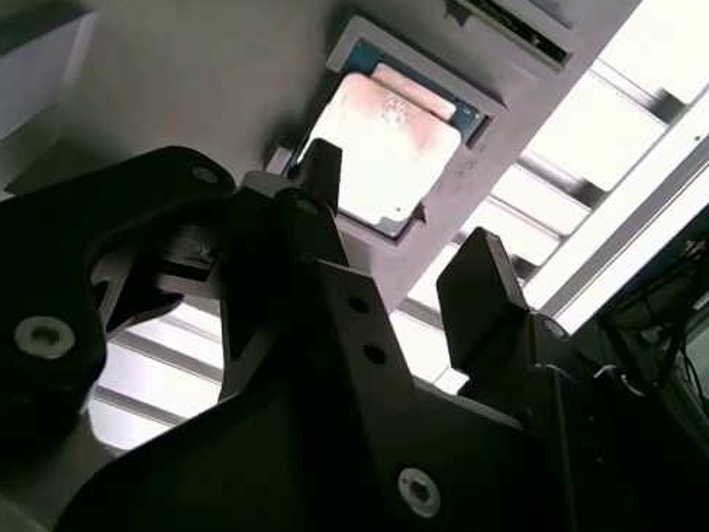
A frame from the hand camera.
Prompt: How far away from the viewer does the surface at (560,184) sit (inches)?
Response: 8.5 in

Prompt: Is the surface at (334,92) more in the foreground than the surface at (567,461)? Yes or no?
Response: no

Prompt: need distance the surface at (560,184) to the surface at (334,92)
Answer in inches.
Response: 3.8 in

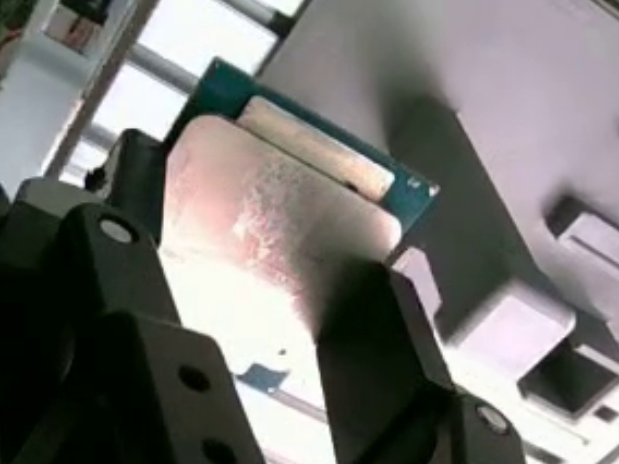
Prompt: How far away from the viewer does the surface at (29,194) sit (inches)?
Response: 4.7 in

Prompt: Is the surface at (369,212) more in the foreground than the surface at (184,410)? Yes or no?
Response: no

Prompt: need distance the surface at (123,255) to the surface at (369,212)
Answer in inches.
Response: 2.3 in

